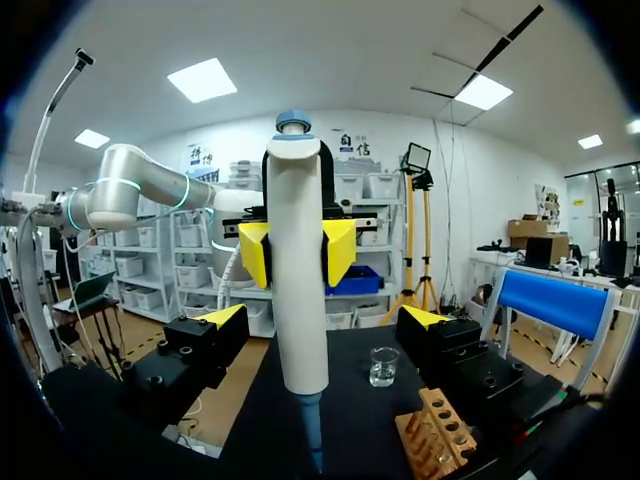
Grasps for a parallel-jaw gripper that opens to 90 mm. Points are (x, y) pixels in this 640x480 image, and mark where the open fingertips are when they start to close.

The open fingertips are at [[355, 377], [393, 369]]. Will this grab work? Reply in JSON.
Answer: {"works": false, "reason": "finger_hits_object"}

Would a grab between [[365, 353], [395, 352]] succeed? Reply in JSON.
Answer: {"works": false, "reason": "misses"}

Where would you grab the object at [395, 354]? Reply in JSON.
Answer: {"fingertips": [[365, 363], [401, 365]]}

